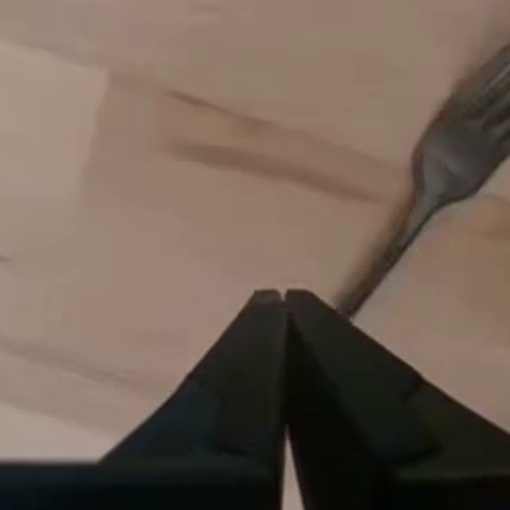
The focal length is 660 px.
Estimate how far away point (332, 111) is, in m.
0.205
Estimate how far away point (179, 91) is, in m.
0.203
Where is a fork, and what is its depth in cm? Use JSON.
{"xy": [504, 99], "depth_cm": 20.3}
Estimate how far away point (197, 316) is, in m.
0.224
